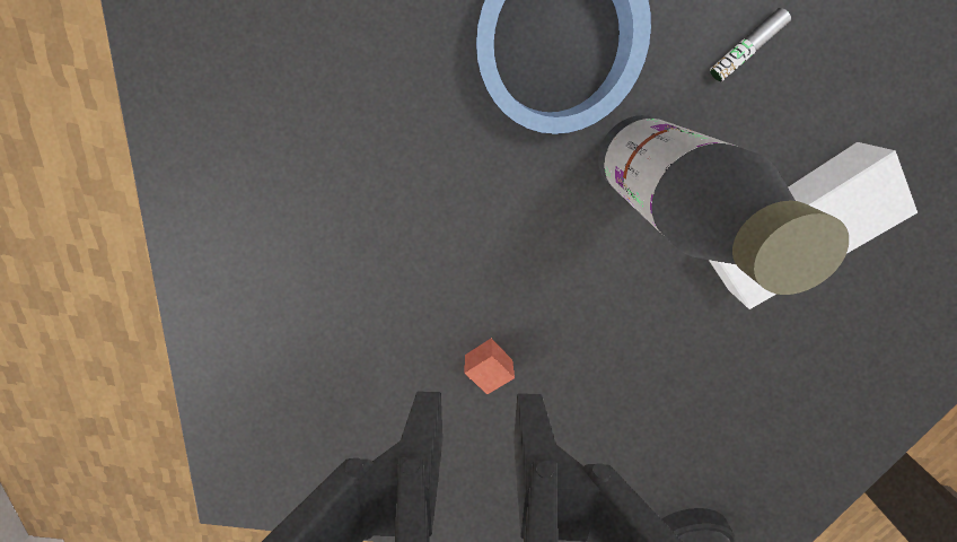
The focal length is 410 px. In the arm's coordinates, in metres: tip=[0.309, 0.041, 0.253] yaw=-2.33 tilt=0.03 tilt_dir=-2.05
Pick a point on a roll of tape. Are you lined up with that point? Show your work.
Roll of tape: pixel (599, 99)
Going straight down, the gripper lands at: (475, 227)
Offset right in the picture ≈ 0.072 m
Offset up in the picture ≈ 0.089 m
Picture right, in the arm's axes = (cos(yaw), sin(yaw)) = (cos(-2.33), sin(-2.33)) = (-0.688, -0.725)
Picture up, in the arm's axes = (-sin(yaw), cos(yaw)) = (0.725, -0.688)
Move = offset right × picture right + offset up × picture up = 0.072 × (-0.688, -0.725) + 0.089 × (0.725, -0.688) = (0.015, -0.113) m
New position = tip + move = (0.309, 0.041) + (0.015, -0.113) = (0.324, -0.072) m
Distance to move = √(0.015² + (-0.113)²) = 0.114 m
Lined up (within 0.02 m)? 0.114 ≥ 0.02, so no
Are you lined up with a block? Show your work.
Block: pixel (489, 366)
Going straight down, the gripper lands at: (475, 227)
Offset right in the picture ≈ 0.012 m
Offset up in the picture ≈ -0.111 m
Picture right, in the arm's axes = (cos(yaw), sin(yaw)) = (cos(-2.33), sin(-2.33)) = (-0.688, -0.725)
Picture up, in the arm's axes = (-sin(yaw), cos(yaw)) = (0.725, -0.688)
Move = offset right × picture right + offset up × picture up = 0.012 × (-0.688, -0.725) + (-0.111) × (0.725, -0.688) = (-0.089, 0.068) m
New position = tip + move = (0.309, 0.041) + (-0.089, 0.068) = (0.220, 0.109) m
Distance to move = √((-0.089)² + 0.068²) = 0.112 m
Lined up (within 0.02 m)? 0.112 ≥ 0.02, so no
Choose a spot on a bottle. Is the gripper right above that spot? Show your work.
Bottle: pixel (721, 203)
Going straight down, the gripper lands at: (475, 227)
Offset right in the picture ≈ 0.092 m
Offset up in the picture ≈ 0.063 m
Picture right, in the arm's axes = (cos(yaw), sin(yaw)) = (cos(-2.33), sin(-2.33)) = (-0.688, -0.725)
Picture up, in the arm's axes = (-sin(yaw), cos(yaw)) = (0.725, -0.688)
Move = offset right × picture right + offset up × picture up = 0.092 × (-0.688, -0.725) + 0.063 × (0.725, -0.688) = (-0.018, -0.110) m
New position = tip + move = (0.309, 0.041) + (-0.018, -0.110) = (0.291, -0.069) m
Distance to move = √((-0.018)² + (-0.110)²) = 0.111 m
Lined up (within 0.02 m)? 0.111 ≥ 0.02, so no
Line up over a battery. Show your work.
Battery: pixel (751, 44)
Going straight down, the gripper lands at: (475, 227)
Offset right in the picture ≈ 0.159 m
Offset up in the picture ≈ 0.119 m
Picture right, in the arm's axes = (cos(yaw), sin(yaw)) = (cos(-2.33), sin(-2.33)) = (-0.688, -0.725)
Picture up, in the arm's axes = (-sin(yaw), cos(yaw)) = (0.725, -0.688)
Move = offset right × picture right + offset up × picture up = 0.159 × (-0.688, -0.725) + 0.119 × (0.725, -0.688) = (-0.023, -0.197) m
New position = tip + move = (0.309, 0.041) + (-0.023, -0.197) = (0.286, -0.156) m
Distance to move = √((-0.023)² + (-0.197)²) = 0.198 m
Lined up before moving (within 0.02 m)? 0.198 ≥ 0.02, so no
